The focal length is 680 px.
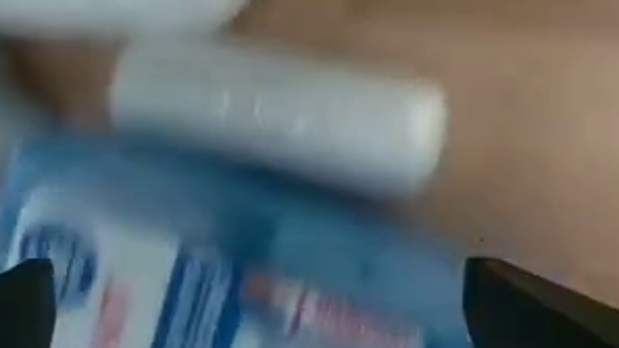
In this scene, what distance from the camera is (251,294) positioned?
141 millimetres

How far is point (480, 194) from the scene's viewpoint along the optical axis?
0.169 meters

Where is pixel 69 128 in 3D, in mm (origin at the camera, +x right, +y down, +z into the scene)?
(-71, -14, 193)

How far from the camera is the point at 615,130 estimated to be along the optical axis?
0.163 meters

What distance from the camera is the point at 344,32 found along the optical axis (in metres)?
0.173

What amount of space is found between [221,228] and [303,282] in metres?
0.020

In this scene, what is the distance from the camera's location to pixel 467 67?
0.550 feet

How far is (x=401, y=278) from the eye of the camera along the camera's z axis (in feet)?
0.445

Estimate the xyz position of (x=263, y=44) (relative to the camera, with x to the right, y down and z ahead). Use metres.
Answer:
(-0.012, -0.034, 0.177)

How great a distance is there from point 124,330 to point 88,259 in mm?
18

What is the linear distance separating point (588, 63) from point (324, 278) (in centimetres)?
7.9

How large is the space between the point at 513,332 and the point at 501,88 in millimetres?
83

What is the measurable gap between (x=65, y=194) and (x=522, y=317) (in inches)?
3.95

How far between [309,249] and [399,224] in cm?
4.2

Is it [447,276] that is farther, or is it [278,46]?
[278,46]

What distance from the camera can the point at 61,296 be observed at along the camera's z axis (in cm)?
14.9

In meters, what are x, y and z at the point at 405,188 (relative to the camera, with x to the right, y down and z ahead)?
(0.023, 0.004, 0.170)

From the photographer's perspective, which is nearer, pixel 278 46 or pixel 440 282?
pixel 440 282

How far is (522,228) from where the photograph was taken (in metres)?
0.168

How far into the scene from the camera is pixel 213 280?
14.3cm
